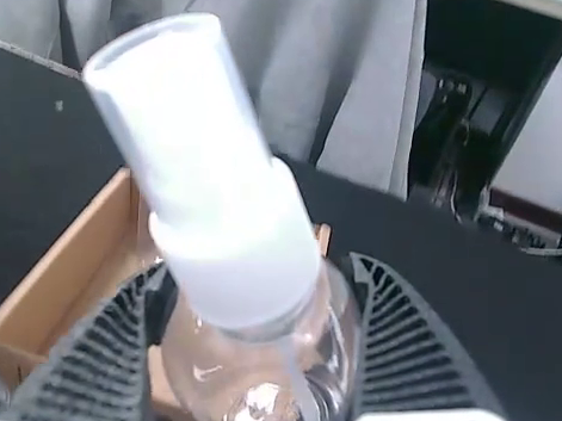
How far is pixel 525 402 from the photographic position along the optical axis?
13.78 inches

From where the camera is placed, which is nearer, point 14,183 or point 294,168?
point 14,183

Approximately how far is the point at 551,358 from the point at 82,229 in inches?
12.72

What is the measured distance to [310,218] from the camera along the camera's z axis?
444 millimetres

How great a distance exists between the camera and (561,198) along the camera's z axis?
156.2 cm

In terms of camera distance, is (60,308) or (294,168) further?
(294,168)

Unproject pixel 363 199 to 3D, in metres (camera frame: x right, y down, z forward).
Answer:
(0.072, -0.009, 0.475)

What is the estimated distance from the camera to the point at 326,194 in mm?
471

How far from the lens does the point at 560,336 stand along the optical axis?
1.305 ft

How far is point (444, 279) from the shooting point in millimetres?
419

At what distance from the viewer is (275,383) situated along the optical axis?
107 millimetres

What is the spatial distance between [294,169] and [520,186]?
1.283 meters

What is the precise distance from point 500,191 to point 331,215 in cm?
129.1

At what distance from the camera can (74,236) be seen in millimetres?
331

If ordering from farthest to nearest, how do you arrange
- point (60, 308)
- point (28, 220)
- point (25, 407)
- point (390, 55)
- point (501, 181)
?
point (501, 181) > point (390, 55) > point (28, 220) > point (60, 308) > point (25, 407)

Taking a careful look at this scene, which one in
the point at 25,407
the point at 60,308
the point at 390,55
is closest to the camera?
the point at 25,407

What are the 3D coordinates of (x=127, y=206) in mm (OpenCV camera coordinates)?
(-112, -3, 393)

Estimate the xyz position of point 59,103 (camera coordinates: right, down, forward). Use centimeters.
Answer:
(-20.8, -10.1, 50.3)

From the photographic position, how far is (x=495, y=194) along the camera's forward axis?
155.7 cm

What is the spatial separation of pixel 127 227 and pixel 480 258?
0.280m

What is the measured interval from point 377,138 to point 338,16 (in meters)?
0.144

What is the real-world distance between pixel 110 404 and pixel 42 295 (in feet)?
0.823

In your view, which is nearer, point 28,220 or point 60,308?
point 60,308
